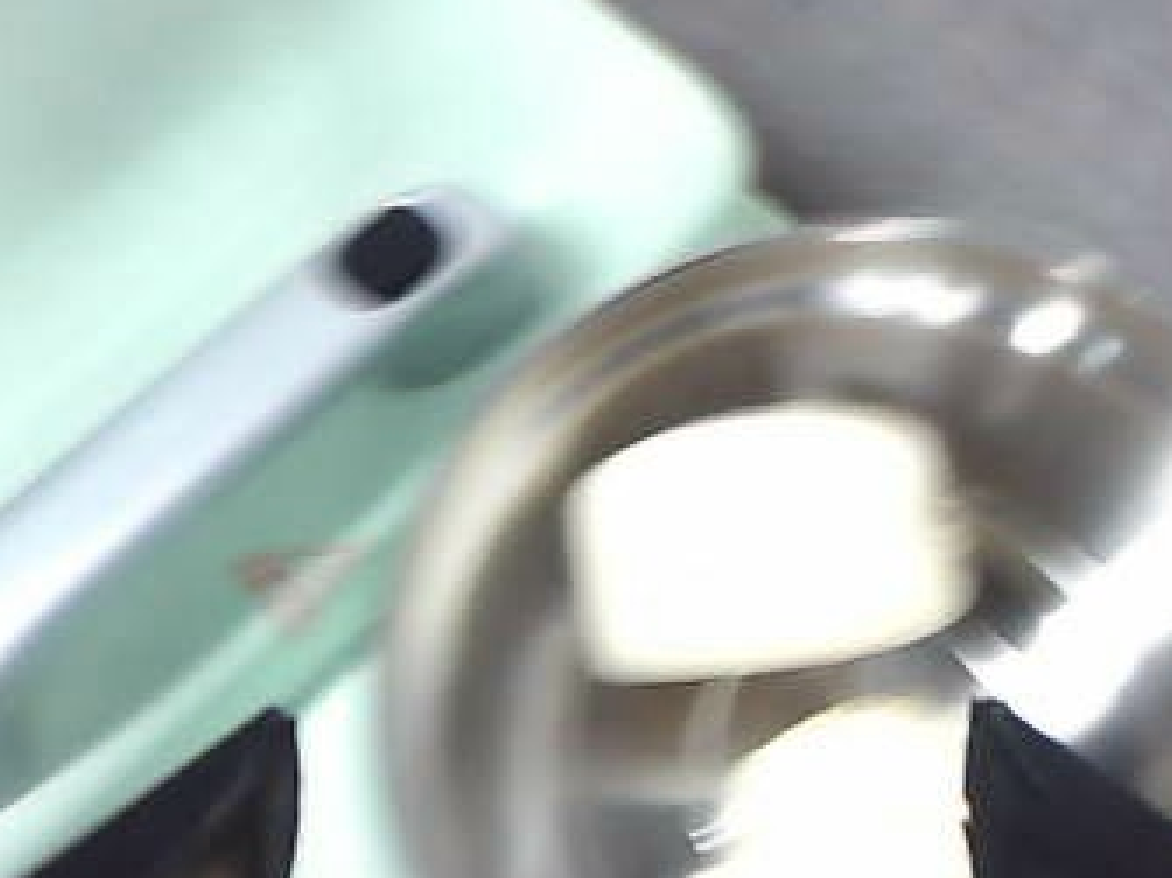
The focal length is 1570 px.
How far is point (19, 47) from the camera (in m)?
0.337
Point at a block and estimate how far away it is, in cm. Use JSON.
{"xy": [760, 536], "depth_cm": 24.7}
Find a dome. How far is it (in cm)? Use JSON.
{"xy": [848, 876], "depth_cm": 23.0}
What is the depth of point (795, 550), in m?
0.246
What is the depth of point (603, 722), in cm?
26.8
